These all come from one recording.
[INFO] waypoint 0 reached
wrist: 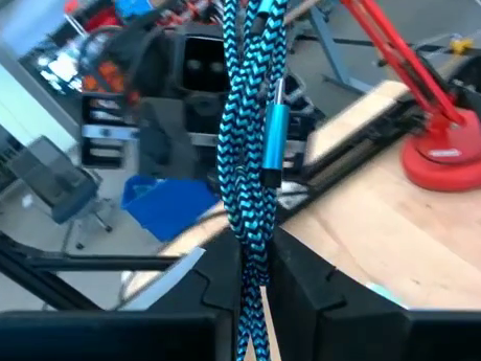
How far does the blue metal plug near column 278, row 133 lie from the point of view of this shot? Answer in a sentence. The camera sees the blue metal plug near column 278, row 133 at a depth of 9 cm.
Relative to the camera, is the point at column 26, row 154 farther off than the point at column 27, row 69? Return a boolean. False
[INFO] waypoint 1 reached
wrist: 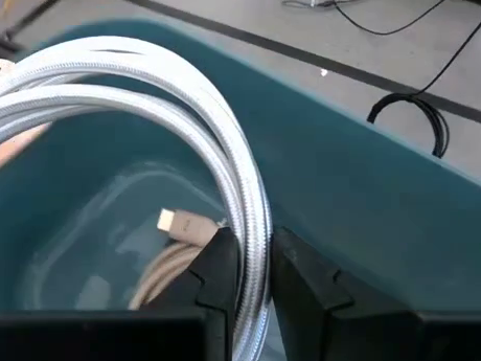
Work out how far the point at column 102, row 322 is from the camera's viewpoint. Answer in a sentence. From the viewpoint of this photo, the point at column 102, row 322 is 3 cm away.
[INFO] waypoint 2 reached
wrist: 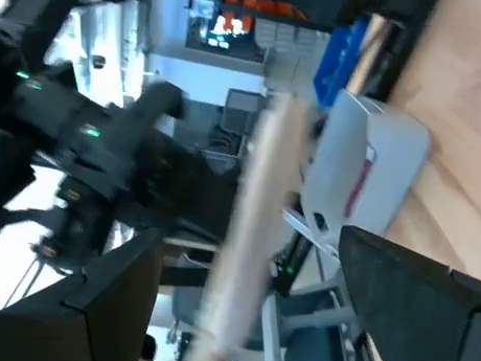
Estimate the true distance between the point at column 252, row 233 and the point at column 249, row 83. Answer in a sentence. The point at column 252, row 233 and the point at column 249, row 83 are 440 cm apart.
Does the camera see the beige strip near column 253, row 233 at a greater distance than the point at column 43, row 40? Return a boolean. False
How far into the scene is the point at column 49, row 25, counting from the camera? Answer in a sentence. The scene depth at the point at column 49, row 25 is 30 cm.
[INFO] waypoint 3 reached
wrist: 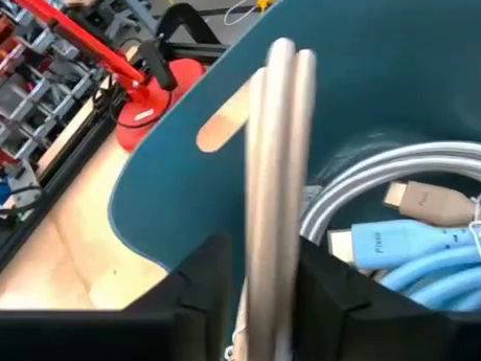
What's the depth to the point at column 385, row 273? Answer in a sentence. Along the camera's viewing axis, the point at column 385, row 273 is 14 cm out.
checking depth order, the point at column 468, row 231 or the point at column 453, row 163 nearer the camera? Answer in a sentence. Out of the point at column 468, row 231 and the point at column 453, row 163, closest to the camera is the point at column 468, row 231.
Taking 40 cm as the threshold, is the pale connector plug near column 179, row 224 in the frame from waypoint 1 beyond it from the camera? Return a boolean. False
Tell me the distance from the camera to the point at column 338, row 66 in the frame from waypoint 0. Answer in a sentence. The distance between the lens and the point at column 338, row 66 in the frame from waypoint 0 is 252 cm.
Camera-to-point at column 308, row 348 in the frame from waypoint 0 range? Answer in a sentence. The distance from the camera to the point at column 308, row 348 in the frame from waypoint 0 is 6 cm.
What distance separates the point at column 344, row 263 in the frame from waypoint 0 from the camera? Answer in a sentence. The range from the camera to the point at column 344, row 263 in the frame from waypoint 0 is 48 cm.
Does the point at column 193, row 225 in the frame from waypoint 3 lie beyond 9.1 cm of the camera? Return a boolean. True
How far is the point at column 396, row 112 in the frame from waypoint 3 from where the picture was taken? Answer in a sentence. Along the camera's viewing axis, the point at column 396, row 112 in the frame from waypoint 3 is 22 cm out.
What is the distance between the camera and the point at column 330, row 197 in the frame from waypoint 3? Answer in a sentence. The depth of the point at column 330, row 197 in the frame from waypoint 3 is 21 cm.
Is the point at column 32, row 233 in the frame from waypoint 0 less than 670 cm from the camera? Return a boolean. True
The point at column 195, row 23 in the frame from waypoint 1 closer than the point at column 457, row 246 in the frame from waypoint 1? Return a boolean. False
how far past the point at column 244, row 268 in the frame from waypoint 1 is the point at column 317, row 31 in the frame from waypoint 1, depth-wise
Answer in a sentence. The depth gap between the point at column 244, row 268 in the frame from waypoint 1 and the farther point at column 317, row 31 in the frame from waypoint 1 is 157 cm.
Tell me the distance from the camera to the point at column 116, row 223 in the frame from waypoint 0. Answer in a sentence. The distance from the camera to the point at column 116, row 223 in the frame from waypoint 0 comes out to 311 cm.
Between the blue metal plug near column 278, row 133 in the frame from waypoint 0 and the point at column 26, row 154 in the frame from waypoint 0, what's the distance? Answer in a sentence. The straight-line distance between the blue metal plug near column 278, row 133 in the frame from waypoint 0 and the point at column 26, row 154 in the frame from waypoint 0 is 357 cm.
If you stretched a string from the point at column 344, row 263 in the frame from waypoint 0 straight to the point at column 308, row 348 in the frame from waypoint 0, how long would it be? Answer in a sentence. A straight line from the point at column 344, row 263 in the frame from waypoint 0 to the point at column 308, row 348 in the frame from waypoint 0 would be 45 cm long.
